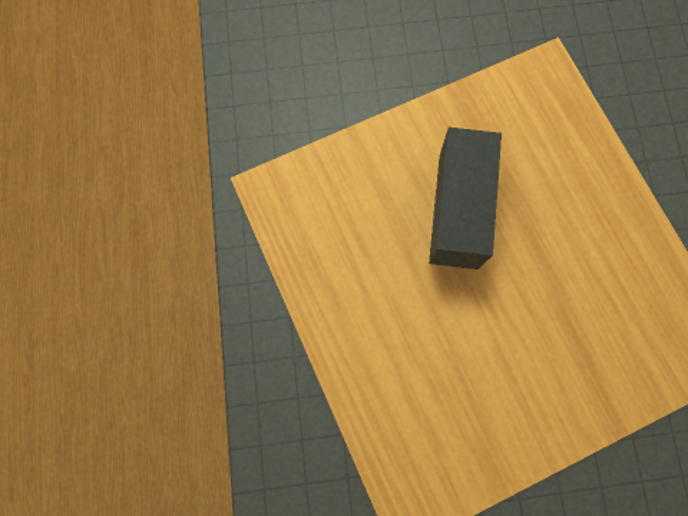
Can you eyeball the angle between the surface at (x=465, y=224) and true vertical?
90 degrees

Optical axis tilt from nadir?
12 degrees

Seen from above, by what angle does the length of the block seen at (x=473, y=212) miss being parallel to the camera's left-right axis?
83 degrees

